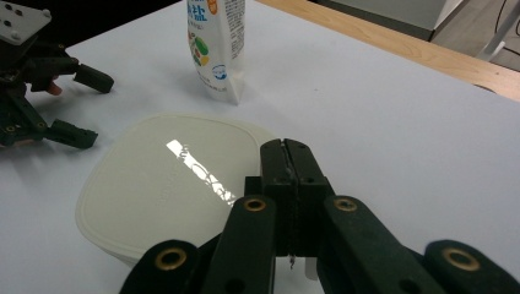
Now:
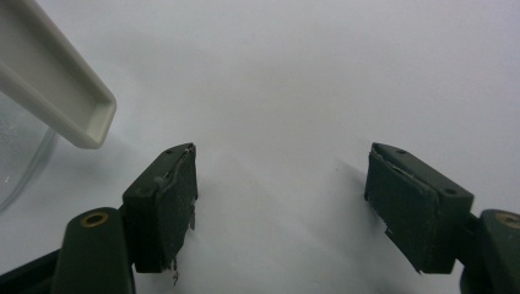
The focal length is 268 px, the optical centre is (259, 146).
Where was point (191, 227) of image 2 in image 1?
out of view
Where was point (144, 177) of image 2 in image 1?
on the gripper
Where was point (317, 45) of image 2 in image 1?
[418, 204]
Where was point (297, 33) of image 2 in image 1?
[403, 192]
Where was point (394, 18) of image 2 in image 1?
[472, 186]
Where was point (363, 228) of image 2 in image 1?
out of view
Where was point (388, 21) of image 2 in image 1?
[467, 187]
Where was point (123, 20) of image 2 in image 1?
hidden
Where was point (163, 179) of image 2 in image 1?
on the gripper
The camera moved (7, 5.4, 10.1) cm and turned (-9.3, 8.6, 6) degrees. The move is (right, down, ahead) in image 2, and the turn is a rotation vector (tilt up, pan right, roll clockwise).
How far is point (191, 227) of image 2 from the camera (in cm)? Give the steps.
In image 1: out of view, so can't triangulate
Depth ≈ 9.7 cm
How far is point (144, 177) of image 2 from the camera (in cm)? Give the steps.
In image 1: it moves with the camera, so can't triangulate
Depth ≈ 6.8 cm
